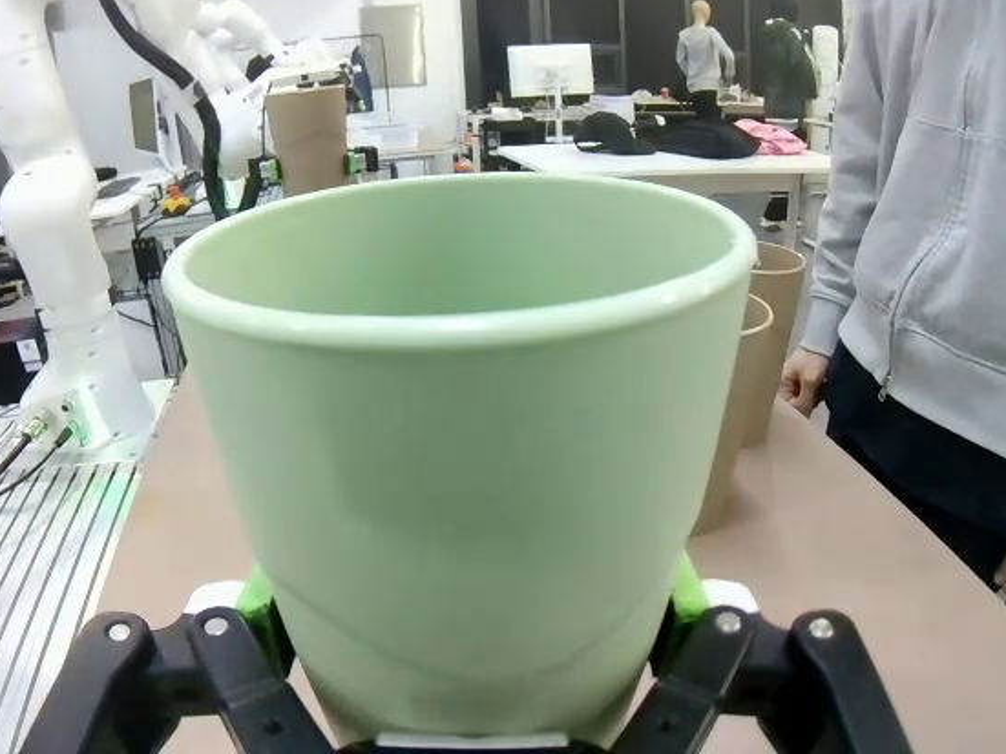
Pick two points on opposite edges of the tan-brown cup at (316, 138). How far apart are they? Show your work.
Physical size ≈ 8.1 cm
Opposite edges: (274, 146), (346, 134)
Apparent size = √((346 − 274)² + (146 − 134)²) = 73 px
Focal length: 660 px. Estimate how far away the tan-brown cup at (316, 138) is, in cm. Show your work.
Depth = focal length × physical size / apparent size = 660 × 8.1 / 73 = 73.2 cm
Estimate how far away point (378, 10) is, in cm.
515.1
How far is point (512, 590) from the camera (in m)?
0.068
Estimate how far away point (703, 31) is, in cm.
458.6
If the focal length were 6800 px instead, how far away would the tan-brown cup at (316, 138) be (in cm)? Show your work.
Depth = focal length × physical size / apparent size = 6800 × 8.1 / 73 = 754.5 cm
